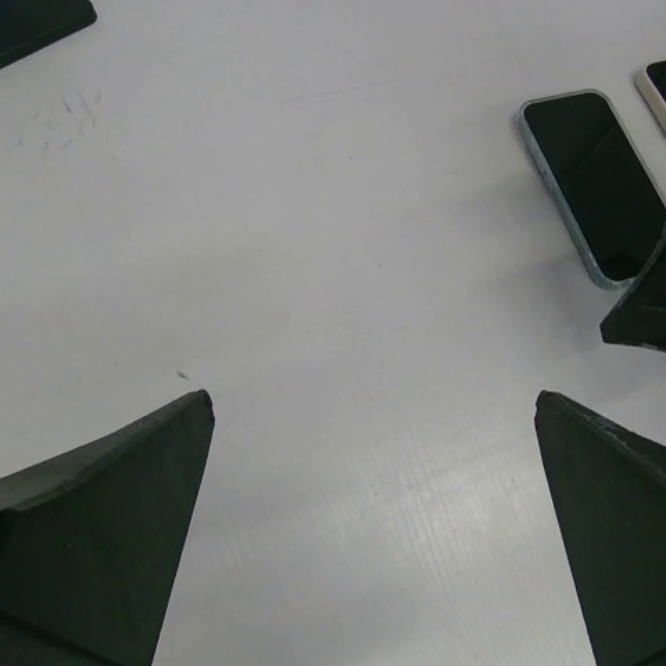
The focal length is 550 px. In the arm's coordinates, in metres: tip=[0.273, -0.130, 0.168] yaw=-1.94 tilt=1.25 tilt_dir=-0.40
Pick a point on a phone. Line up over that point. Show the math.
Phone: at (600, 183)
Where the gripper would land: (343, 476)
Offset right in the image ≈ 0.170 m
Offset up in the image ≈ 0.199 m
Image right, in the arm's axes = (cos(yaw), sin(yaw)) = (cos(-1.94), sin(-1.94)) = (-0.361, -0.933)
Image up, in the arm's axes = (-sin(yaw), cos(yaw)) = (0.933, -0.361)
Move = offset right × image right + offset up × image up = 0.170 × (-0.361, -0.933) + 0.199 × (0.933, -0.361) = (0.124, -0.230) m
Target = tip + move = (0.273, -0.130) + (0.124, -0.230) = (0.397, -0.360) m
Length of the move = √(0.124² + (-0.230)²) = 0.261 m
Lined up to begin with (within 0.02 m)? 0.261 ≥ 0.02, so no
